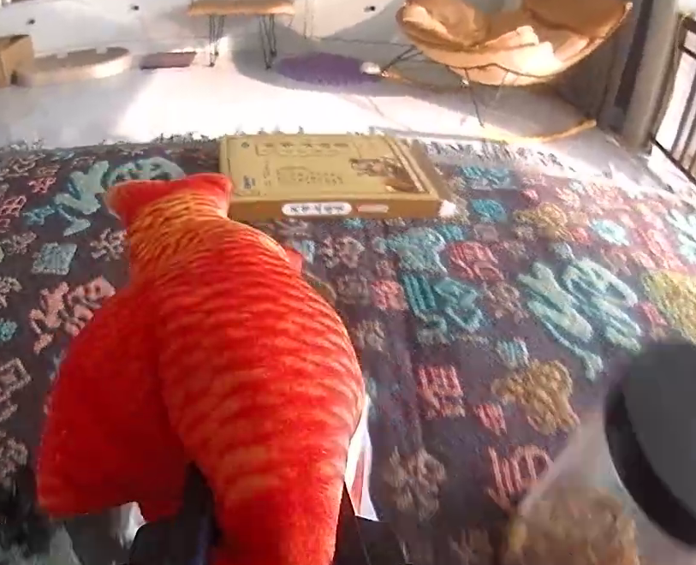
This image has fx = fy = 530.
Guess how far the point at <129, 419> is from the lens.

around 10.8 centimeters

What is the true 3D distance from the point at <282, 479> to the flat yellow box at <327, 178>?

around 36.0 centimeters

What's the camera depth reading for the red-orange plush fish at <216, 375>?

around 9.7 centimeters

Compute the depth of the black lid at <687, 443> in camera coordinates.

around 13.9 centimeters

Which has more distance from the camera: the flat yellow box at <327, 178> or the point at <536, 342>?

the flat yellow box at <327, 178>

How far off is the point at <611, 264> from whoever took this picture?

around 42.4 centimeters

